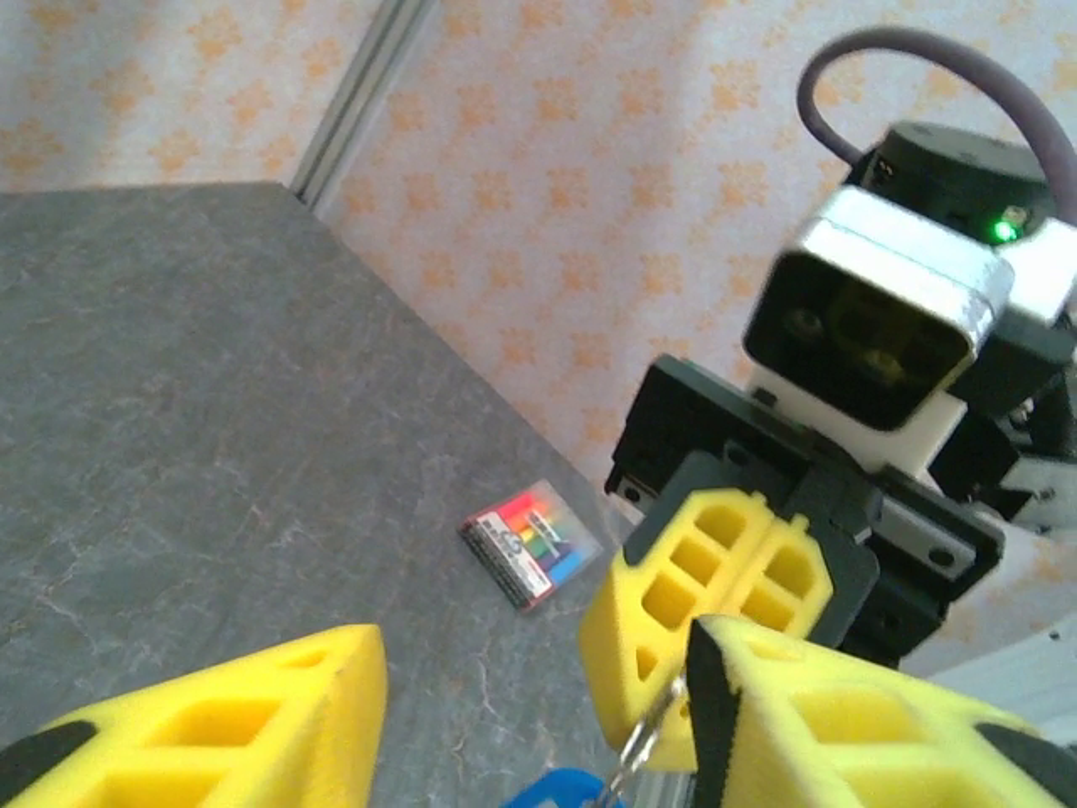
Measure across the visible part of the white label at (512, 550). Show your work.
Actual size ≈ 8.8 cm
Endpoints: (485, 513), (544, 593)
Size in pixels = sqrt((544 - 485)^2 + (593 - 513)^2) = 99 px
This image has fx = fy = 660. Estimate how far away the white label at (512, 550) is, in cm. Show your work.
Depth = focal length * actual size / size in pixels = 660 * 8.8 / 99 = 58.7 cm
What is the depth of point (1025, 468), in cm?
22.9
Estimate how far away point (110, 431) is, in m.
0.45
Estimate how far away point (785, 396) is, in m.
0.18
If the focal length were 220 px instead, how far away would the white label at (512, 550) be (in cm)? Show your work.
Depth = focal length * actual size / size in pixels = 220 * 8.8 / 99 = 19.6 cm
